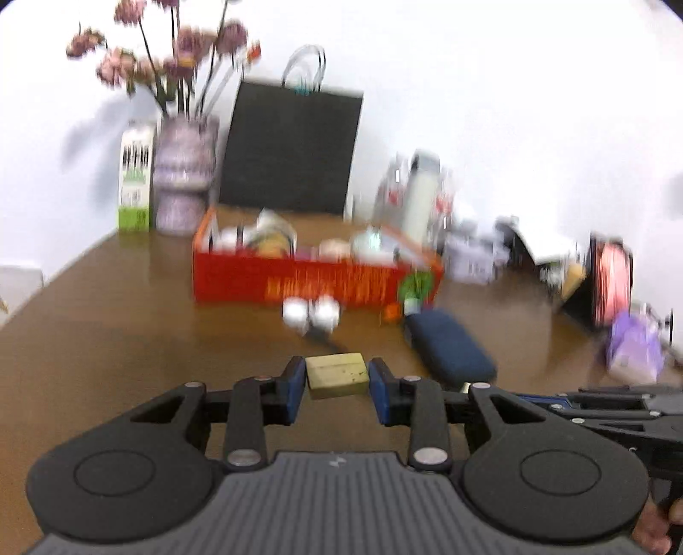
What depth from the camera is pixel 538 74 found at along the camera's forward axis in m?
0.654

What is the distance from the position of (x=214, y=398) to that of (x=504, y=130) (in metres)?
0.930

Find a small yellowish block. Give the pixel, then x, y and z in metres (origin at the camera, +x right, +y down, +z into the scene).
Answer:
(337, 375), at (0.000, 0.040, 0.142)

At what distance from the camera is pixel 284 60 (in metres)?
0.564

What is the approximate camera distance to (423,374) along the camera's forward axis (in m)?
0.301

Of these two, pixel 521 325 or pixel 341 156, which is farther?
pixel 341 156

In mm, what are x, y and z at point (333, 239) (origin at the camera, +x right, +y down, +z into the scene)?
(-11, -86, 583)

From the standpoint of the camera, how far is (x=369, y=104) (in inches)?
25.45

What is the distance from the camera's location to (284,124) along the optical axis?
54.5 centimetres

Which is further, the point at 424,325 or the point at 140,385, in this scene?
the point at 424,325

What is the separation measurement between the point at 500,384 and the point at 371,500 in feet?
1.023

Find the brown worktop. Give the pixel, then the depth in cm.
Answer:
(107, 342), 24.6 cm

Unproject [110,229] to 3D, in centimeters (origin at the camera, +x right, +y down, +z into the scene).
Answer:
(-55.7, -14.0, 62.3)

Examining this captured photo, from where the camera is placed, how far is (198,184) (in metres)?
0.547

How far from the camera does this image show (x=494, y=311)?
1.623 ft

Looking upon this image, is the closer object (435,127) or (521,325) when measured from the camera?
(521,325)

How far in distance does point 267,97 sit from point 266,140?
0.089m

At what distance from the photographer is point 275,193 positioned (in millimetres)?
590

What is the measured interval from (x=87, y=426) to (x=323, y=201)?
548 mm
